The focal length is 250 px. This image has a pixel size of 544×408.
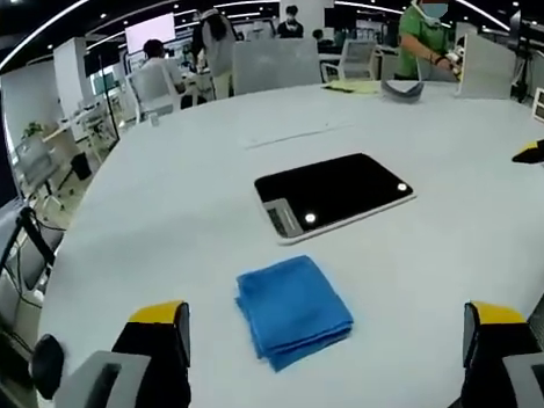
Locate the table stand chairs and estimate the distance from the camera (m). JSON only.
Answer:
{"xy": [272, 63], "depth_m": 1.090}

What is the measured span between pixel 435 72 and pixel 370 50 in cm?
148.2

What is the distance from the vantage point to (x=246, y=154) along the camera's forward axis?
528 mm

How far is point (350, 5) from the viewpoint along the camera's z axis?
163.08 inches

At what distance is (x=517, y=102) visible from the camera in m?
0.954

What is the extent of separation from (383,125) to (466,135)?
261 millimetres

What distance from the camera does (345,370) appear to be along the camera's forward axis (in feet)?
0.570

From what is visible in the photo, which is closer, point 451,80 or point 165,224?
point 165,224

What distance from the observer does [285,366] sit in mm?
187

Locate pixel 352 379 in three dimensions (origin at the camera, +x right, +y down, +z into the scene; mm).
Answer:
(61, 154, 165)

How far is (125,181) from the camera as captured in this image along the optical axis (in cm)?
52.6

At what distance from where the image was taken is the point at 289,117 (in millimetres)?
699

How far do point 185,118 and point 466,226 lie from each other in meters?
0.933

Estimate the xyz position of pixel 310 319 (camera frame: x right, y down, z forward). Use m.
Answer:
(0.031, 0.105, 0.205)

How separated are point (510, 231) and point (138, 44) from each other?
3.495 meters

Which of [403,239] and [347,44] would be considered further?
[347,44]

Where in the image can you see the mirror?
(332,192)

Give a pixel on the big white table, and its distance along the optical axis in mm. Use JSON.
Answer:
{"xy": [167, 203], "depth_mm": 423}

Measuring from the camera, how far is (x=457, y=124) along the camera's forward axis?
57.9 cm

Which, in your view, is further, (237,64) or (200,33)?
(200,33)

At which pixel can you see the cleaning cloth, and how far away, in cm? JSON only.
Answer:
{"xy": [292, 310], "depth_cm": 21.6}
